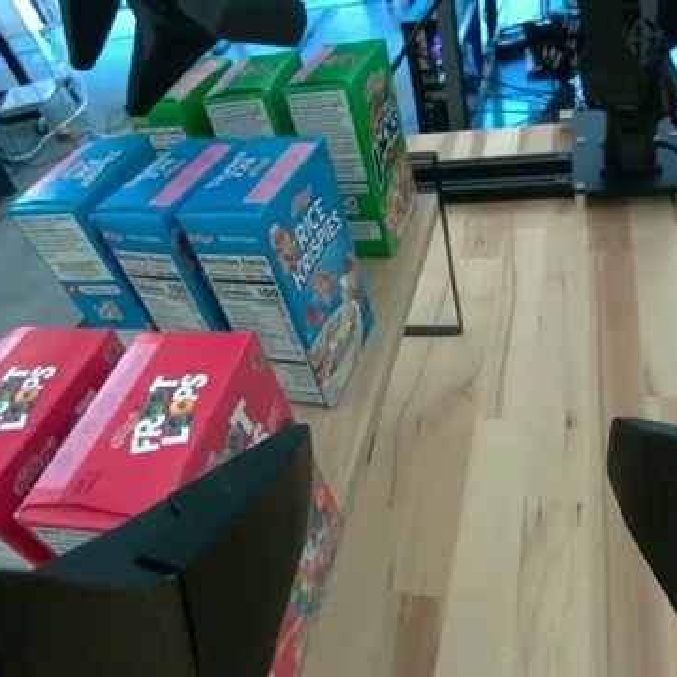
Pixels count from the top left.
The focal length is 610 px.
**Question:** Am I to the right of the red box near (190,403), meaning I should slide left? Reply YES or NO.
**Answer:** YES

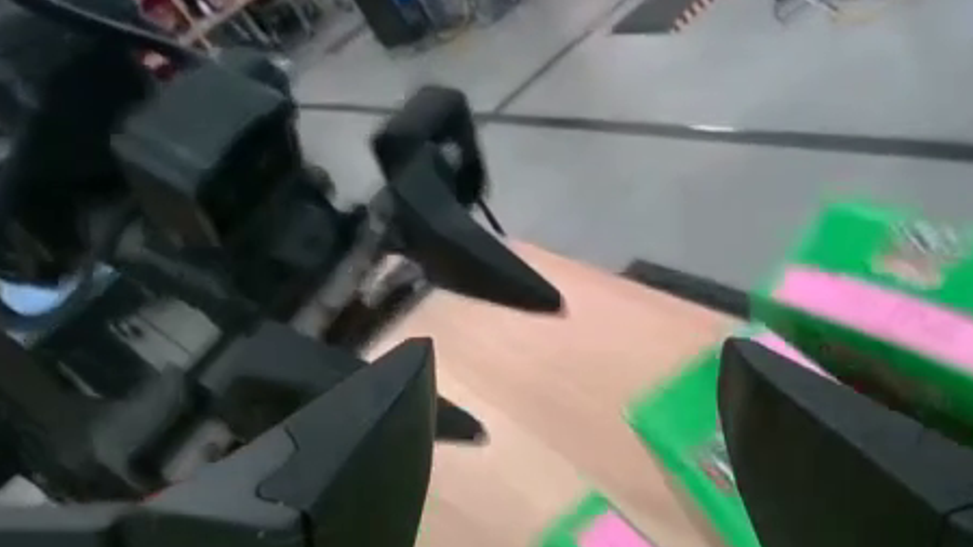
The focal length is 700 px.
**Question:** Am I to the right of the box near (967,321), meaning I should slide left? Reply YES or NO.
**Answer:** NO

